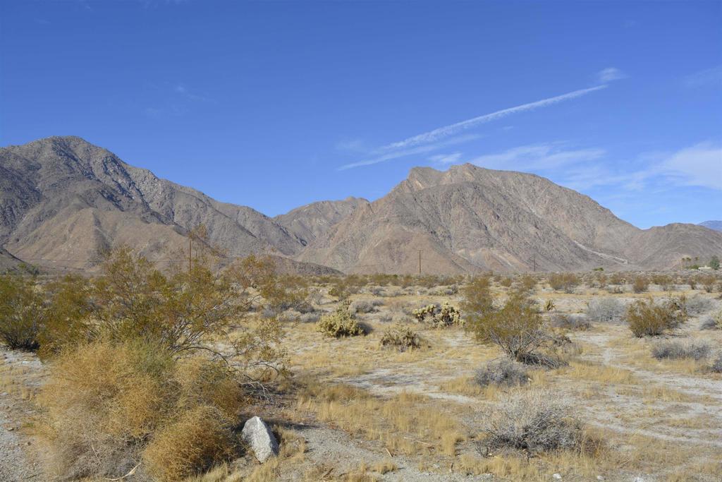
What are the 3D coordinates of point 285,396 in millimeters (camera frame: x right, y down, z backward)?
(-1653, 3415, -10344)

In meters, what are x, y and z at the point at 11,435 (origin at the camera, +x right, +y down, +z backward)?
(-5.62, 3.12, -7.55)

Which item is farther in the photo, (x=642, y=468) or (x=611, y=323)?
(x=611, y=323)

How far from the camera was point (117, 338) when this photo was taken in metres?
8.64

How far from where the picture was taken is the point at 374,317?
25.6m

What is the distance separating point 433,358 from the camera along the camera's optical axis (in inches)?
605

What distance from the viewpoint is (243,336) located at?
31.8ft

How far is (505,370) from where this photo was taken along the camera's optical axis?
11.6 metres

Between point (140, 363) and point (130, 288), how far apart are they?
2.96 m

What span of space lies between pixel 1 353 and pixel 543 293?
37042mm

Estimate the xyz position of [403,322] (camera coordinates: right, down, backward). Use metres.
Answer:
(2.07, 3.96, -22.75)

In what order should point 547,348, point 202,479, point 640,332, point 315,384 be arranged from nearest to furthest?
point 202,479, point 315,384, point 547,348, point 640,332

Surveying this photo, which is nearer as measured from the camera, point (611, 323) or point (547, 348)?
point (547, 348)

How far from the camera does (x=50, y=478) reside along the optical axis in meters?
6.11

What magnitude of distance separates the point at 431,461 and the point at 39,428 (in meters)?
5.71

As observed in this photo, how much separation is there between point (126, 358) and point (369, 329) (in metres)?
14.7

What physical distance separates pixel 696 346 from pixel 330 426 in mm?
11638

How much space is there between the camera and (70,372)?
22.4ft

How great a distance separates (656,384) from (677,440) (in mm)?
4092

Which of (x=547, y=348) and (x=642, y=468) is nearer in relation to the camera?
(x=642, y=468)

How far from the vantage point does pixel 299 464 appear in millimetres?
6605

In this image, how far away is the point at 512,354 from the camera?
45.4 feet

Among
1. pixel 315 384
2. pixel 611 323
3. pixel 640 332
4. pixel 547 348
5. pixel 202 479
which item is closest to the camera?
pixel 202 479
